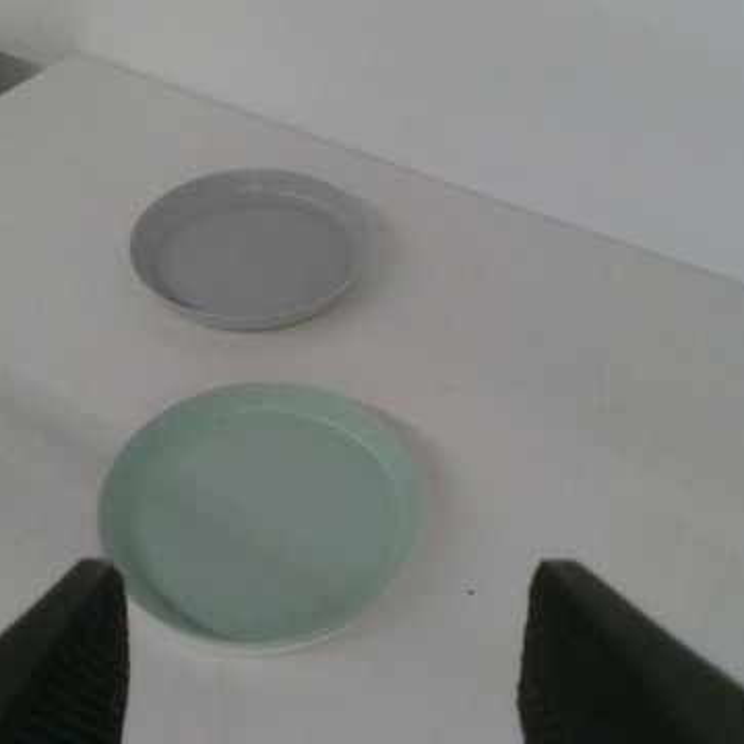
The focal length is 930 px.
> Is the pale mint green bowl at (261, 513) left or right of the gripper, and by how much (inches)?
Relative to the jaws, the side-to-side position of the pale mint green bowl at (261, 513) is 0.6 in left.
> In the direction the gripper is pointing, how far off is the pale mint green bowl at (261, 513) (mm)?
Along the gripper's pointing direction, the pale mint green bowl at (261, 513) lies ahead of the fingertips by 381 mm.
